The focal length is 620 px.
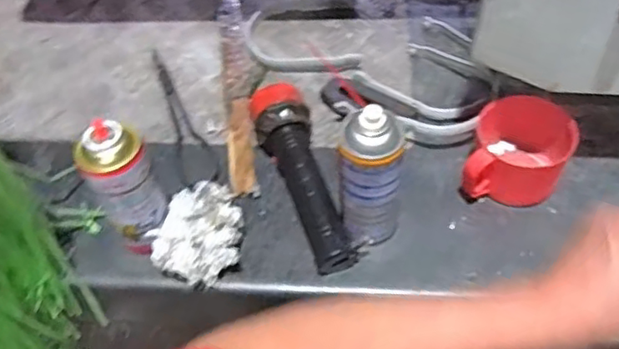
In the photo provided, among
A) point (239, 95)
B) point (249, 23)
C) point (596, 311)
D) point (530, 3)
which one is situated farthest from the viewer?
point (249, 23)

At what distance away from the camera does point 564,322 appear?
1.217 feet

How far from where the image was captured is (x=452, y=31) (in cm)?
90.1

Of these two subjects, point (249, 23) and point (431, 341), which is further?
point (249, 23)

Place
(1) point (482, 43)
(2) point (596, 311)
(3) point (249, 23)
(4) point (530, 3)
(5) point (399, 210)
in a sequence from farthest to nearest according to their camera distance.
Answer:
1. (3) point (249, 23)
2. (5) point (399, 210)
3. (1) point (482, 43)
4. (4) point (530, 3)
5. (2) point (596, 311)

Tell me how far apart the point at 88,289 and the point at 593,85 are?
0.588 m

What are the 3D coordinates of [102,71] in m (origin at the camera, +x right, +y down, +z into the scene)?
(-0.299, -0.148, 0.896)

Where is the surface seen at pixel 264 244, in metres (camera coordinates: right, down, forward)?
(-0.052, 0.079, 0.708)

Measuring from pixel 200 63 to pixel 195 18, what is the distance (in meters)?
0.101

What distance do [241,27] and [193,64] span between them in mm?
98

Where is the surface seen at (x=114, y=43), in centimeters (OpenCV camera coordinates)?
(-29.3, -19.7, 93.6)

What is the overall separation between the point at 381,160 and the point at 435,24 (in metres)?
0.412

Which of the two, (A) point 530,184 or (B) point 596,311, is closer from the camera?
(B) point 596,311

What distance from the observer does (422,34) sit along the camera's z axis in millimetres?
905

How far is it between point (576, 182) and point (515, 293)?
397 millimetres

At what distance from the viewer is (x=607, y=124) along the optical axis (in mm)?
778

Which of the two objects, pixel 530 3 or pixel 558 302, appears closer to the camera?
pixel 558 302

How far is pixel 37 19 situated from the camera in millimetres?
988

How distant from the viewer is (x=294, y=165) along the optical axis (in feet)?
2.370

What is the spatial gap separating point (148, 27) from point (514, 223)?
0.608 metres

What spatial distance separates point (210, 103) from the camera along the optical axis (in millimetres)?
845

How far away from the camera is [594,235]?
38.5 cm

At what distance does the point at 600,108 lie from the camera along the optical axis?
79.1cm
